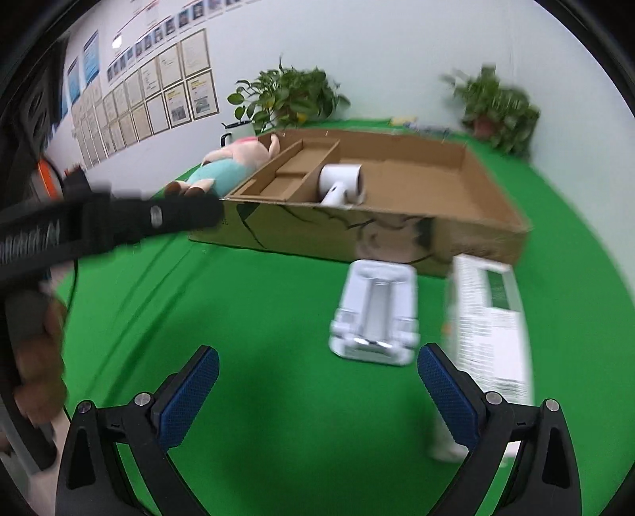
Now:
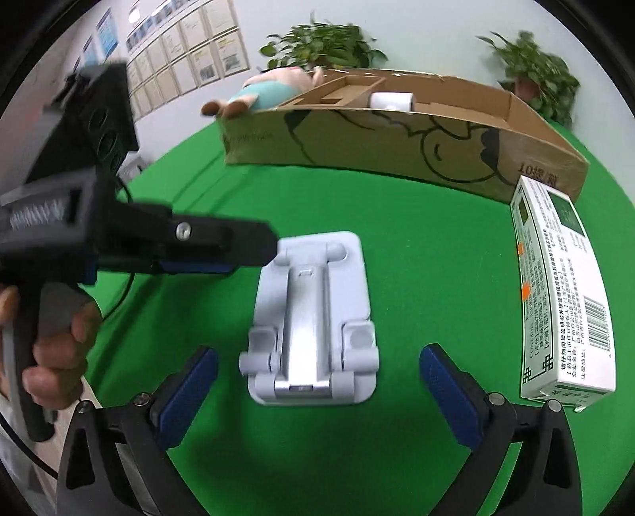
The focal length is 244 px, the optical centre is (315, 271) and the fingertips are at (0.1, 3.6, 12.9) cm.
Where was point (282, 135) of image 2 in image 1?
[236, 223]
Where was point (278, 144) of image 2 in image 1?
[232, 230]
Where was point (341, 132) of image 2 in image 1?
[286, 224]
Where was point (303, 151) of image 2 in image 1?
[254, 237]
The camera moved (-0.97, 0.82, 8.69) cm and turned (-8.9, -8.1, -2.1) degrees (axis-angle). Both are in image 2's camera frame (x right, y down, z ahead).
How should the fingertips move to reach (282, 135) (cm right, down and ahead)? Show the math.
Same point in image 1: (236, 223)
Lens distortion: too large to triangulate
Estimated depth ≈ 23.2 cm
Right of the camera ≈ -3.5 cm
Down from the camera ≈ -14.6 cm
Offset = (right, down, depth) - fingertips = (-3.5, -14.6, 23.2) - (0.1, 3.6, 12.9) = (-3.6, -18.2, 10.3) cm
Is that point where the fingertips would close? no
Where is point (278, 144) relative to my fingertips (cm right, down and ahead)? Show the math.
Same point in image 1: (232, 230)
Lens distortion: too large to triangulate
Estimated depth ≈ 24.3 cm
Right of the camera ≈ -4.2 cm
Down from the camera ≈ -14.1 cm
Offset = (right, down, depth) - fingertips = (-4.2, -14.1, 24.3) - (0.1, 3.6, 12.9) = (-4.3, -17.7, 11.4) cm
Is that point where the fingertips would close? no
